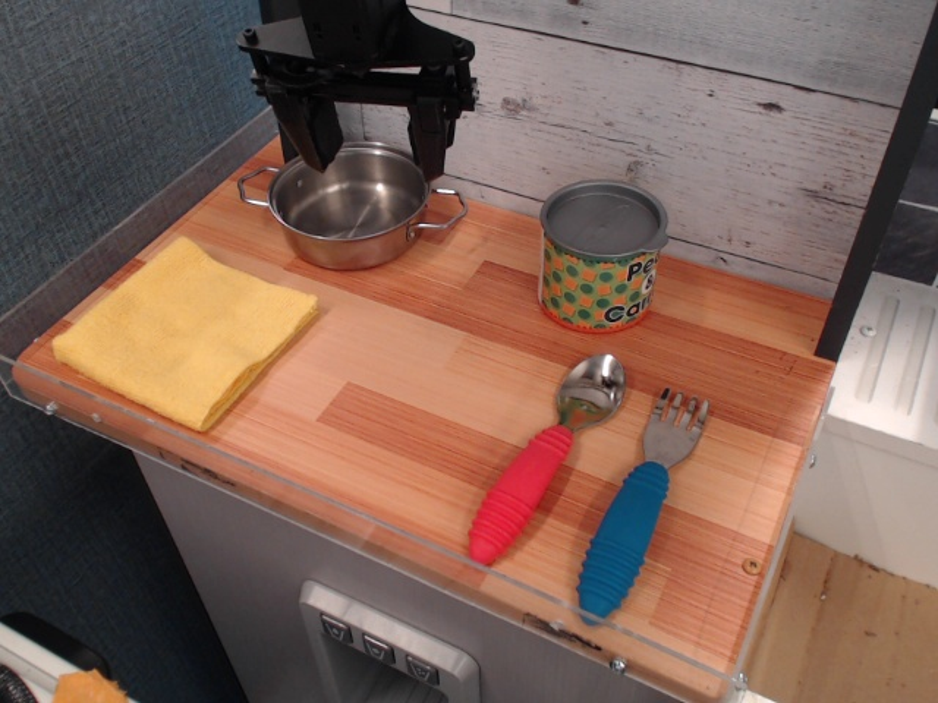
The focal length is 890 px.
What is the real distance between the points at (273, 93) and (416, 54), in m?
0.068
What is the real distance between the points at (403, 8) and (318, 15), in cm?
4.8
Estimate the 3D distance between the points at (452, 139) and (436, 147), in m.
0.029
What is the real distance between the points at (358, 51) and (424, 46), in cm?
2.8
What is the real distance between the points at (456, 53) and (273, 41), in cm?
8.0
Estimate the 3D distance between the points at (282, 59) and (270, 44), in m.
0.009
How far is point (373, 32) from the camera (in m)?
0.353
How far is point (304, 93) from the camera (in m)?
0.392
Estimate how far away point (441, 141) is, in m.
0.389
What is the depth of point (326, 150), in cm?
42.6
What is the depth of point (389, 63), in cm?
36.3
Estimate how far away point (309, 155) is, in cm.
41.7
